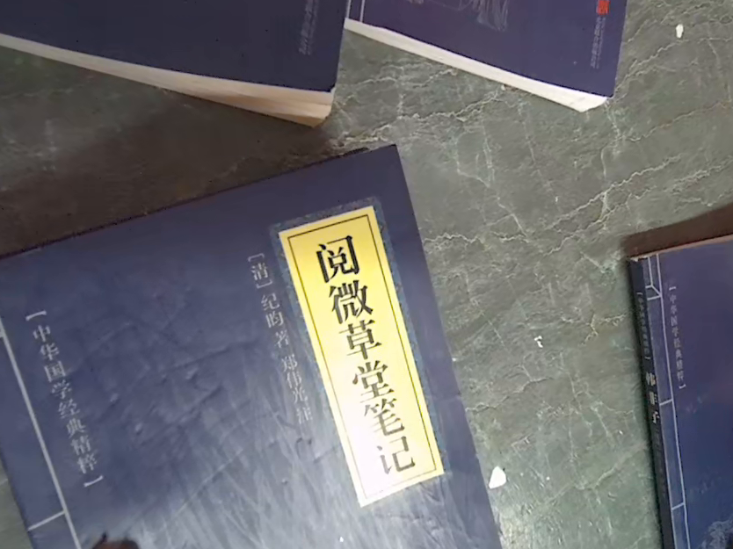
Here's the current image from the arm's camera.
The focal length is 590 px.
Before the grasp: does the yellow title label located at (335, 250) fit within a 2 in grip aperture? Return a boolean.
True
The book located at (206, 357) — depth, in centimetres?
17.5 cm
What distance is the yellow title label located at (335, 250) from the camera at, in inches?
7.2 in
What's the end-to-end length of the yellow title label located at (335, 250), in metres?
0.089 m
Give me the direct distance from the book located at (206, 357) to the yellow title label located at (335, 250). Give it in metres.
0.047 m
